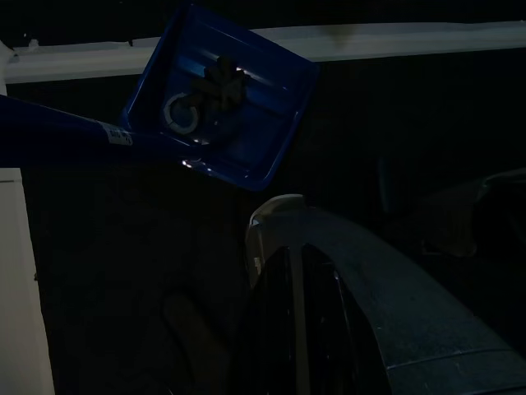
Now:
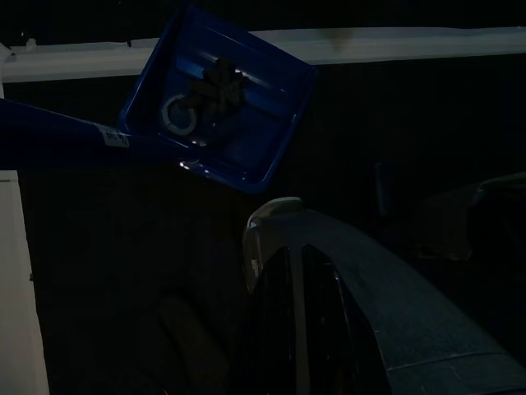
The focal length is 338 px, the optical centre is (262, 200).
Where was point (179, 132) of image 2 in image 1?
[181, 130]
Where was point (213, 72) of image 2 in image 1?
[214, 70]
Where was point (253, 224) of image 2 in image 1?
[255, 221]
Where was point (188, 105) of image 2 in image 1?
[190, 104]
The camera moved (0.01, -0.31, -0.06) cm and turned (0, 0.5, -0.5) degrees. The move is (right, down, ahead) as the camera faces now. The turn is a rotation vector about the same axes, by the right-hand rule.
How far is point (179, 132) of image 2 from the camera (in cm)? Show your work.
In image 1: (181, 130)
Lens distortion: small
Corrected for the turn = (181, 130) rotated by (0, -0.5, 0.5) degrees = (178, 129)
Parallax in y = 129 - 132 = -3 px, too small to triangulate
Depth ~ 44.5 cm
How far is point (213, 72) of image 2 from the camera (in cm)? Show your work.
In image 1: (214, 70)
Lens distortion: small
Corrected for the turn = (214, 70) rotated by (0, -0.5, 0.5) degrees = (212, 69)
Parallax in y = 69 - 72 = -3 px, too small to triangulate
Depth ~ 39.4 cm
